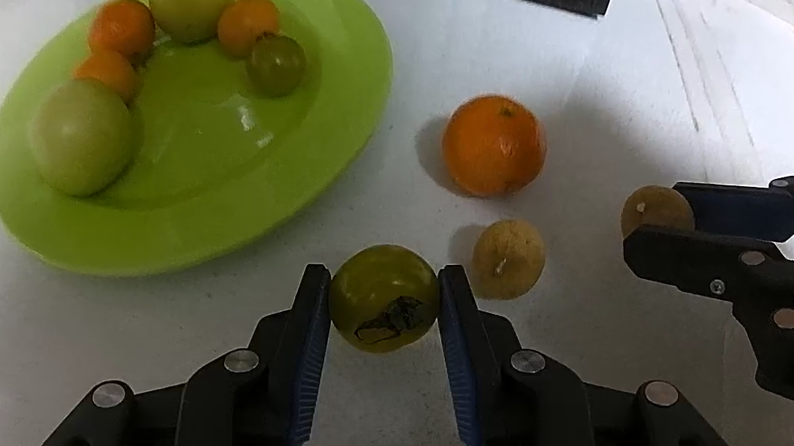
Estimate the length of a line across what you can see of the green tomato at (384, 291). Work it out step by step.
True size ≈ 2.8 cm
Edges: (384, 244), (384, 353)
Apparent size = 353 − 244 = 109 px
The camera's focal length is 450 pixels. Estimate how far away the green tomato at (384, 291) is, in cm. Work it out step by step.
Distance from the camera = focal length × true size ÷ apparent size = 450 × 2.8 ÷ 109 = 11.6 cm
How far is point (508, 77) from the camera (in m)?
0.23
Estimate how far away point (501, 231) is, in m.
0.15
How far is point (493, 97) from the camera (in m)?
0.17
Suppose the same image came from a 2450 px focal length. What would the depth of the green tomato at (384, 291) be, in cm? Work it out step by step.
Distance from the camera = focal length × true size ÷ apparent size = 2450 × 2.8 ÷ 109 = 62.9 cm
